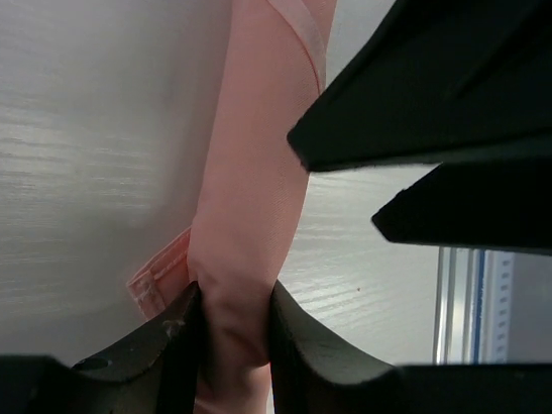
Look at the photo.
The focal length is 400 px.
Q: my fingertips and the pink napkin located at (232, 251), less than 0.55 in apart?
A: no
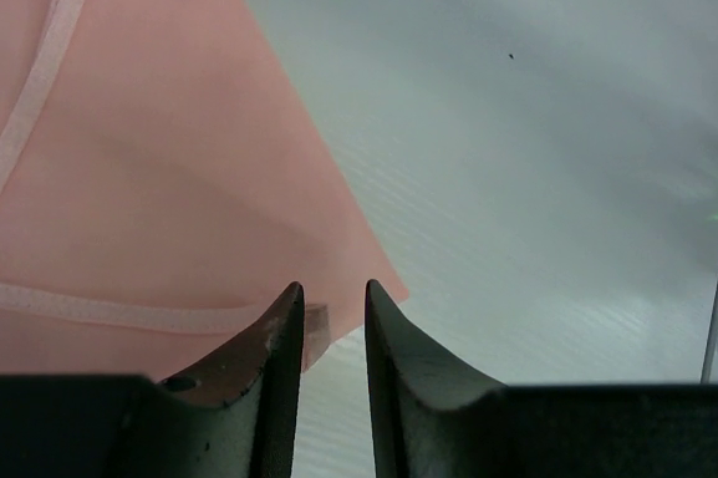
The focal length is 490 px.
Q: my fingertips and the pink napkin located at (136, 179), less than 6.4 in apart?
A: yes
